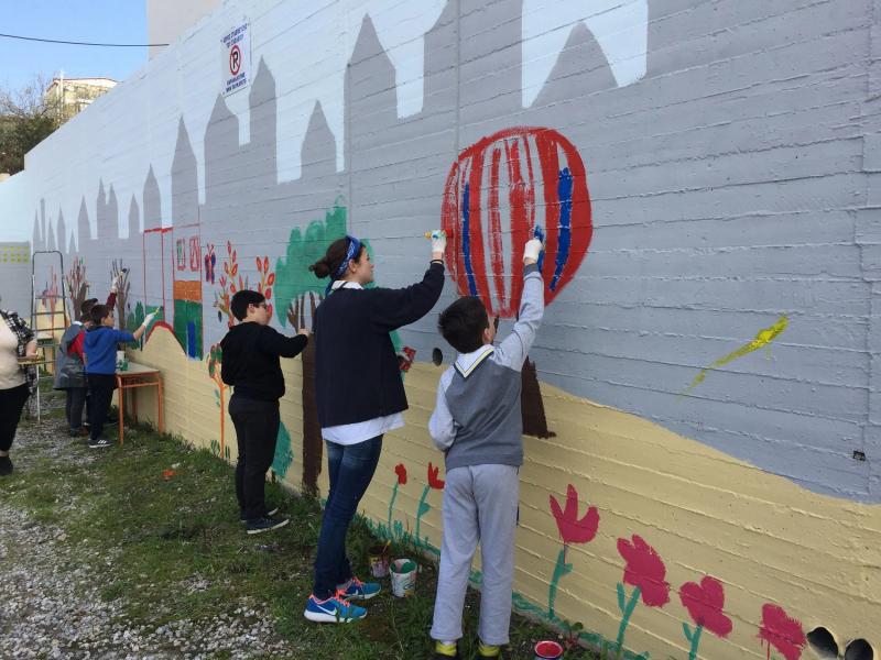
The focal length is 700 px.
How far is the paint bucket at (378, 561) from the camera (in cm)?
412.1
